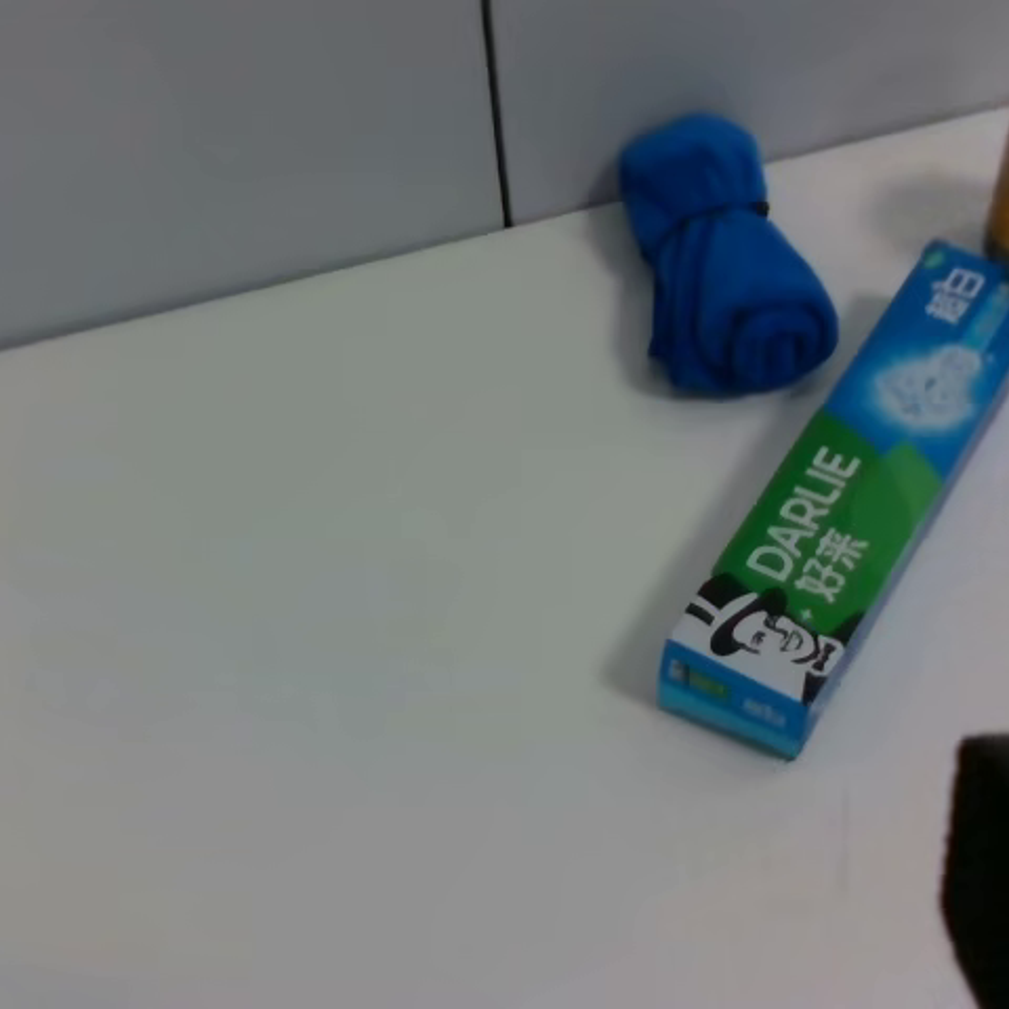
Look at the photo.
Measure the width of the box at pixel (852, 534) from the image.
about 5.8 centimeters
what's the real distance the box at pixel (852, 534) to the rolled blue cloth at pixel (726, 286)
about 12.9 centimeters
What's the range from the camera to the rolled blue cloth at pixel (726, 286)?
about 54.8 centimeters
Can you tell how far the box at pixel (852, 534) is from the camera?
about 47.9 centimeters
